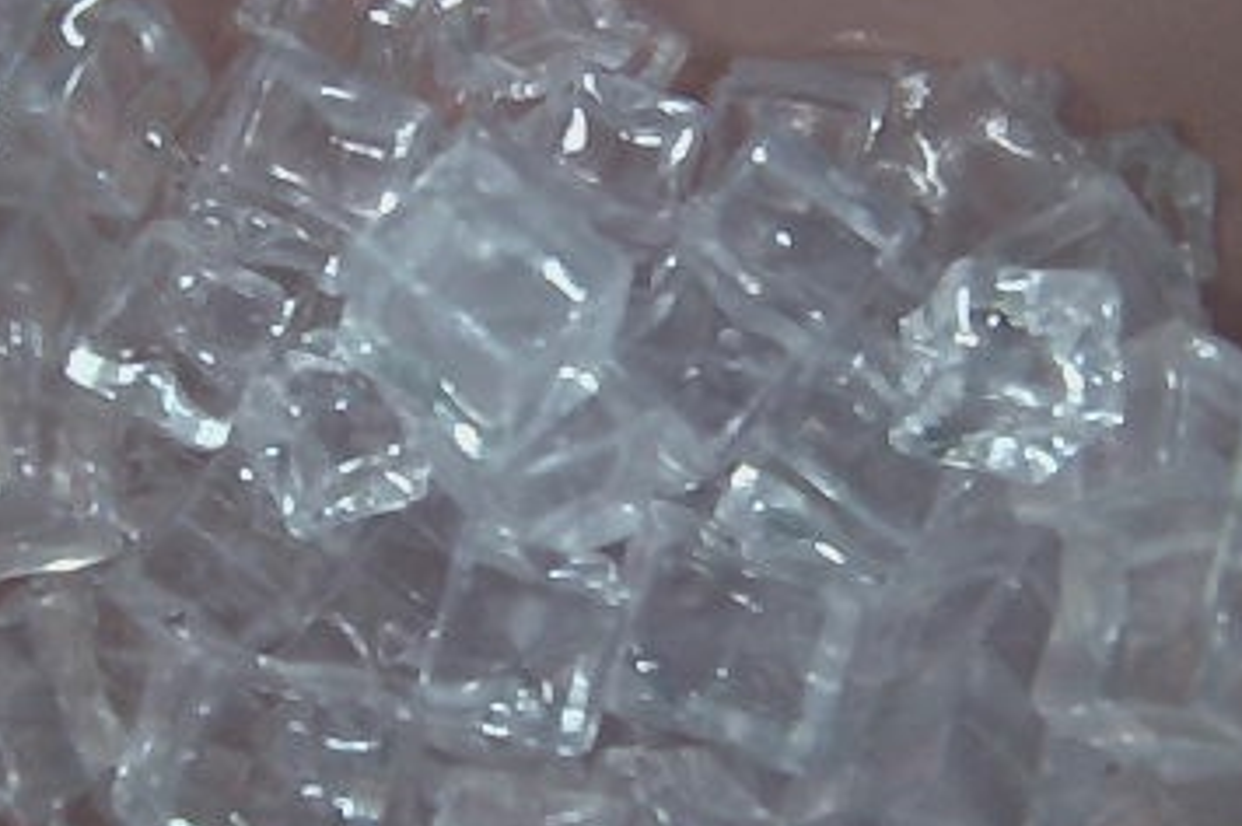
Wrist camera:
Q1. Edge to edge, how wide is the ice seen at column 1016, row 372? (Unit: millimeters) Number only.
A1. 24

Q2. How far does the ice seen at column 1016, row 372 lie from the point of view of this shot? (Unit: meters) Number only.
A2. 0.190

